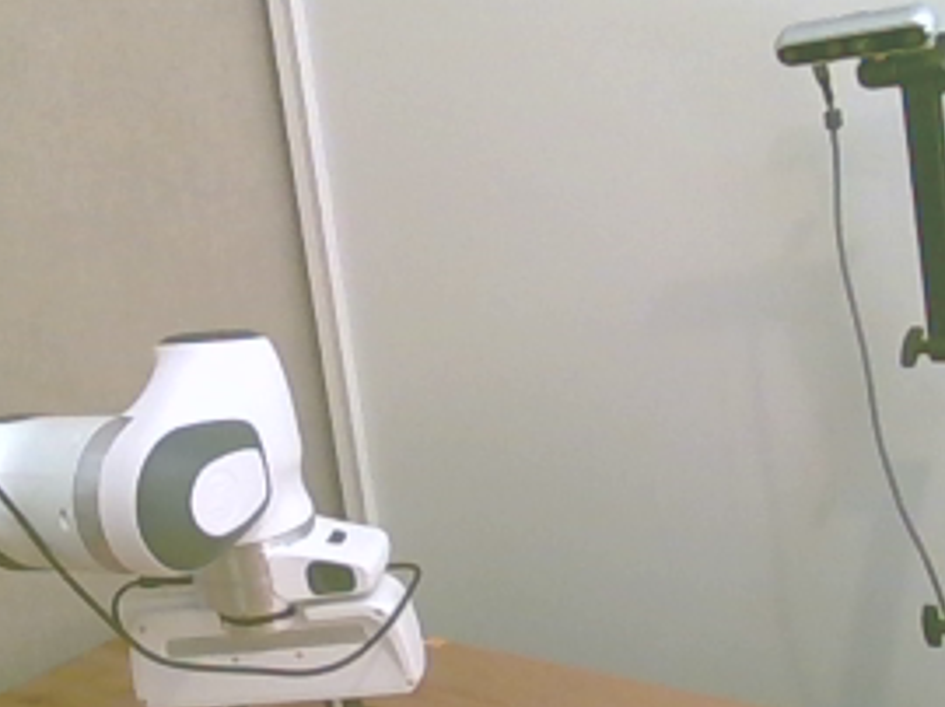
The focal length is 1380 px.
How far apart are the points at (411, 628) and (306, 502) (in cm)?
10.7
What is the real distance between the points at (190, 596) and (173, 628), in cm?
2.4
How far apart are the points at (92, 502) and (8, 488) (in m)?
0.07
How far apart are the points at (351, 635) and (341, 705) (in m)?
0.06
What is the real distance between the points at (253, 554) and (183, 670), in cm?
11.6
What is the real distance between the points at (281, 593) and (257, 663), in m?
0.07
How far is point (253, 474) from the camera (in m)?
0.82
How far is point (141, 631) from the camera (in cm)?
92.5
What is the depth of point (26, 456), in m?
0.82
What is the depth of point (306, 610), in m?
0.89
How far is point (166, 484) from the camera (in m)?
0.77
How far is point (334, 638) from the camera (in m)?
0.91
